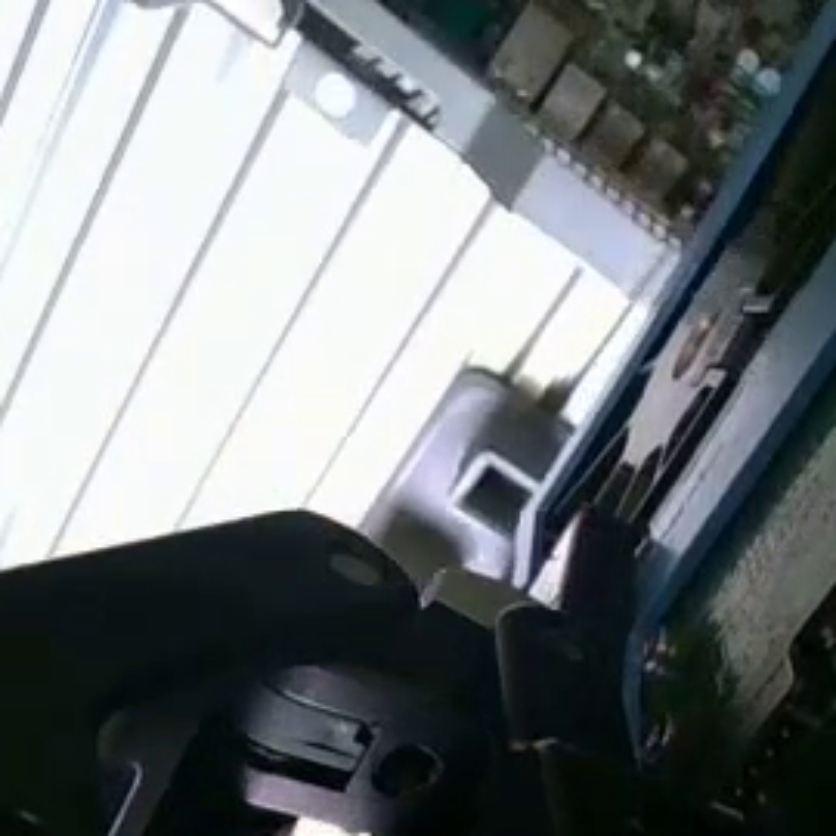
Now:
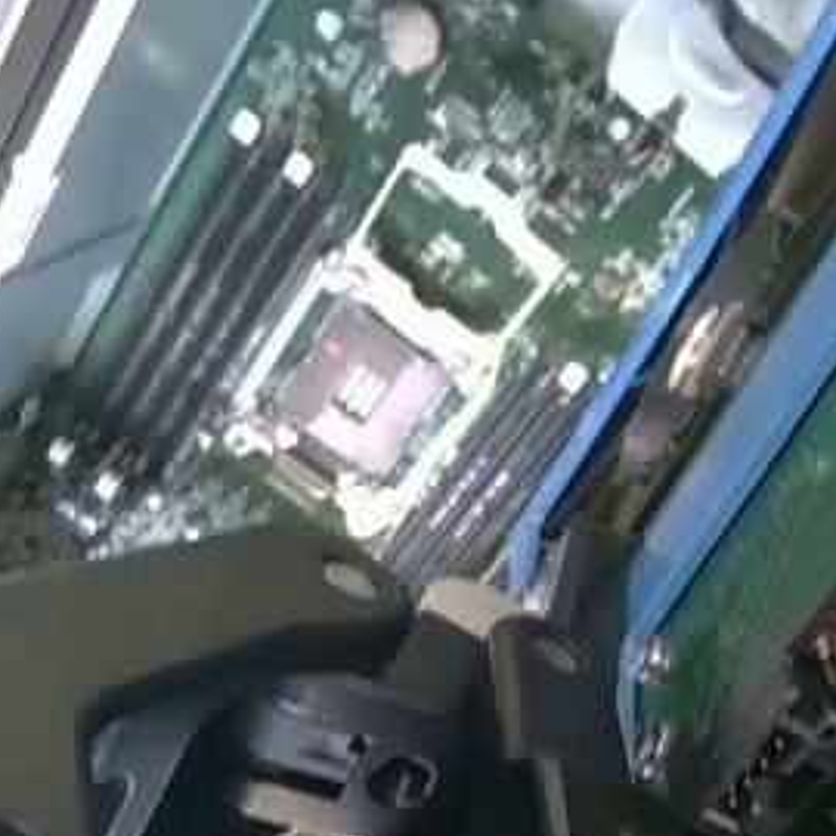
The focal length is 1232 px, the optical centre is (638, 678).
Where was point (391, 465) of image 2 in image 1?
out of view
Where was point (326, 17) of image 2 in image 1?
out of view
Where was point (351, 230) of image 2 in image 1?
out of view
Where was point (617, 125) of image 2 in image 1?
out of view
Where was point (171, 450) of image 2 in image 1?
out of view
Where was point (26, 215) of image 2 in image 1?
out of view
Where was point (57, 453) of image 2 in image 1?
out of view
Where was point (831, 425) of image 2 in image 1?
moved
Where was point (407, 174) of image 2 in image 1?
out of view
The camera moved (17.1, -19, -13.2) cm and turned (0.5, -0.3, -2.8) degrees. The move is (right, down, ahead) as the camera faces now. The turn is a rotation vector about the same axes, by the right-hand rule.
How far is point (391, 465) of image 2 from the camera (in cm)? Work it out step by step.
In image 1: out of view, so can't triangulate
Estimated depth ~ 48.3 cm
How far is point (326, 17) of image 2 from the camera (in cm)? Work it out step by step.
In image 1: out of view, so can't triangulate
Estimated depth ~ 40.4 cm
